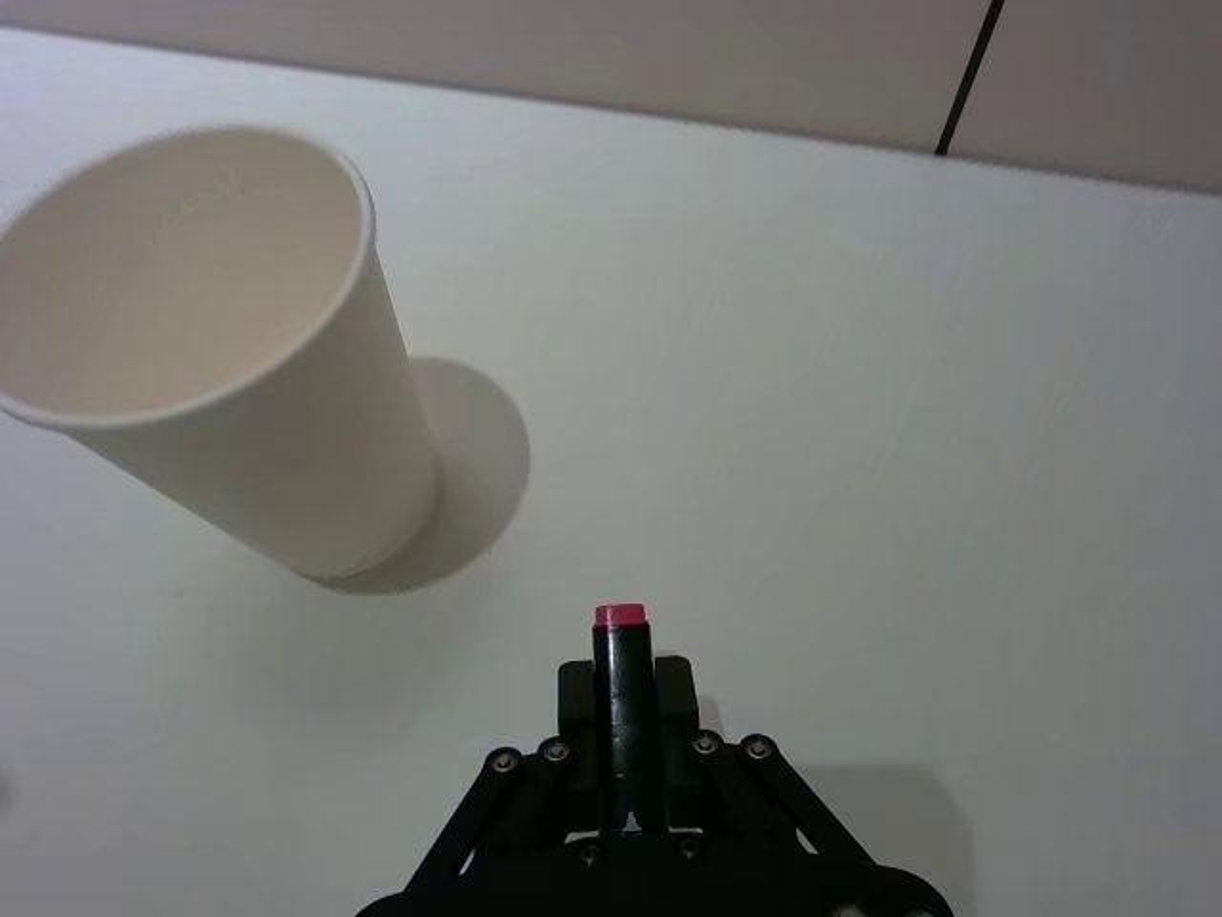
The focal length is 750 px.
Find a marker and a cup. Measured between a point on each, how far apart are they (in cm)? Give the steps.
Marker: pixel (625, 692), depth ≈ 15.5 cm
Cup: pixel (197, 316), depth ≈ 21.2 cm
Gap across the image ≈ 14.9 cm
Depth gap = 21.2 − 15.5 = 5.7 cm
Straight-line distance = √(gap across the image² + depth gap²) = √(14.9² + 5.7²) = 16.0 cm
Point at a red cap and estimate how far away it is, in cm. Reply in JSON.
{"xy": [608, 616], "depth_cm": 16.4}
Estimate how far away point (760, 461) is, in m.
0.263
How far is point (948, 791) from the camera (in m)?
0.210
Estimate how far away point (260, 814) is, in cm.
21.4
